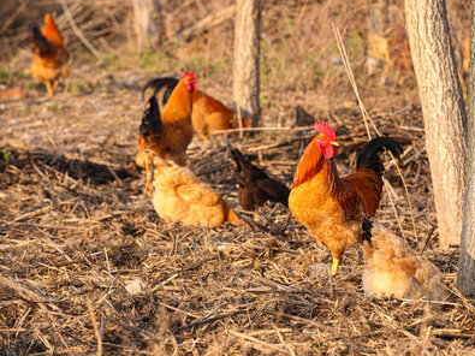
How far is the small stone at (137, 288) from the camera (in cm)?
763.7
